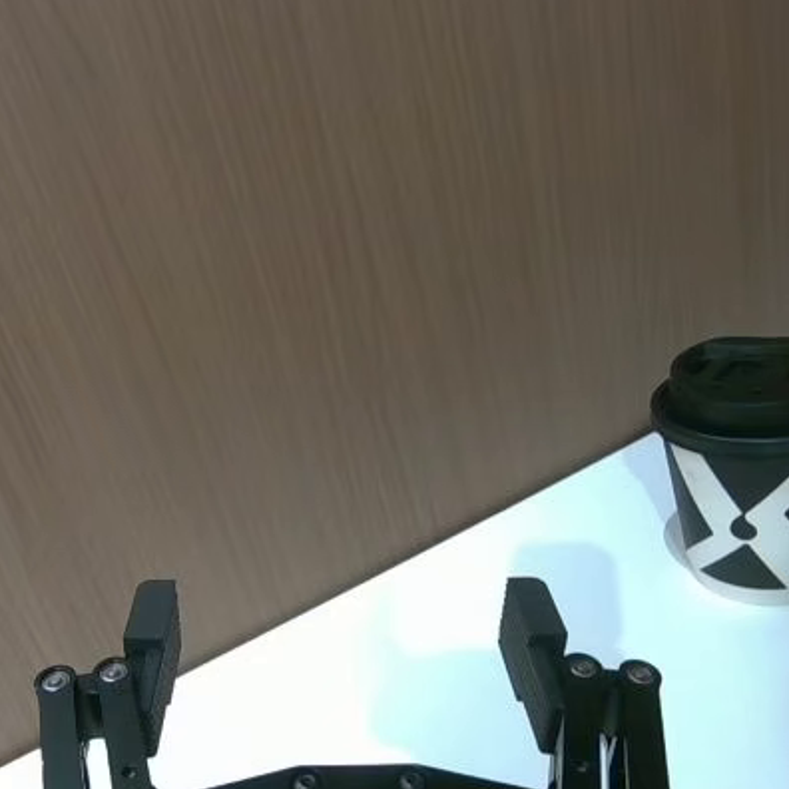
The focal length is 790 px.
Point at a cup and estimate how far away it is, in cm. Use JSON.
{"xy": [764, 419], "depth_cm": 31.6}
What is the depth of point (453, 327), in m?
0.441
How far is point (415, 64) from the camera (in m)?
0.385
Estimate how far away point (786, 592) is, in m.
0.353
